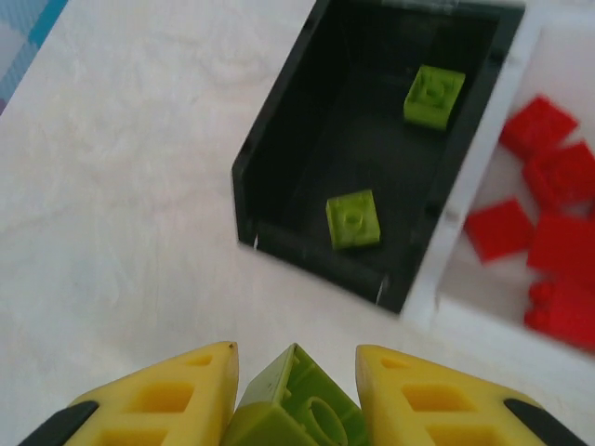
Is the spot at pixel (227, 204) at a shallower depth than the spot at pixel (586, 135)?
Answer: No
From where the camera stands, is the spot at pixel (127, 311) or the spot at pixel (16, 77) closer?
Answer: The spot at pixel (127, 311)
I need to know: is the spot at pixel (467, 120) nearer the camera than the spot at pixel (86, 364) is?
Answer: Yes
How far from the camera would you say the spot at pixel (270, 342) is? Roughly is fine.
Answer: 27 centimeters
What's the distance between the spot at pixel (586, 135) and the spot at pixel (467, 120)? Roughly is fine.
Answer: 11 centimeters
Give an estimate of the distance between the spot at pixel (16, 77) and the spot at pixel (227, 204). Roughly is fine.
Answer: 40 centimeters
